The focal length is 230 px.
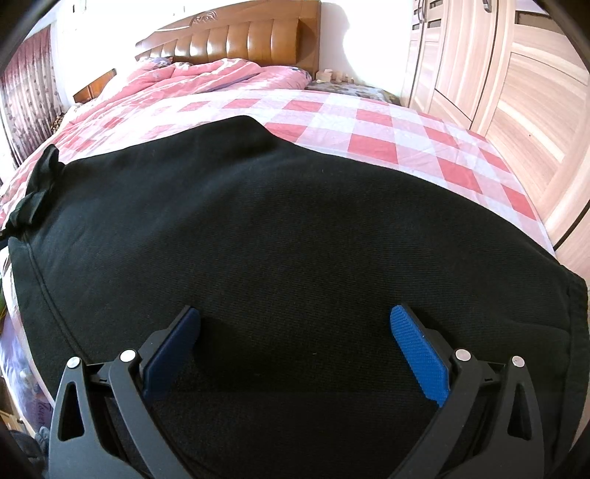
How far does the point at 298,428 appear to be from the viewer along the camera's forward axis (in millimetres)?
76

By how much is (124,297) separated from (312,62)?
1.691 m

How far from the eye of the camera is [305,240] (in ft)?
0.432

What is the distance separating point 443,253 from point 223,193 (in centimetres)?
15.6

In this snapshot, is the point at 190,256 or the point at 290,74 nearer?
the point at 190,256

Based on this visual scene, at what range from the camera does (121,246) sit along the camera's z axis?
0.133 metres

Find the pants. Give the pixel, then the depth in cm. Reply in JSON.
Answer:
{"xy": [280, 228], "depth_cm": 13.7}

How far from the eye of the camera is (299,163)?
17.4 centimetres

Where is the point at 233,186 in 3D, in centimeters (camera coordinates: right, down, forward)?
(-4.7, -4.3, 16.2)

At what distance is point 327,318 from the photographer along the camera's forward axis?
0.105 metres

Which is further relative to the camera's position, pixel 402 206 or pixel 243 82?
pixel 243 82

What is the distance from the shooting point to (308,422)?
0.077 m

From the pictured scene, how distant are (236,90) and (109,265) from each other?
449 millimetres

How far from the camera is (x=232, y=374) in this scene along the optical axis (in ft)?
0.298

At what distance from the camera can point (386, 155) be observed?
0.228 m

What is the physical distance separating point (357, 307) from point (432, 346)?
0.147ft

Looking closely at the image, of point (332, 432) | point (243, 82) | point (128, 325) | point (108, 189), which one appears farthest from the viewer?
point (243, 82)

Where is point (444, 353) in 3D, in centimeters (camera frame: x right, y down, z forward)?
(5.4, 4.0, 6.3)
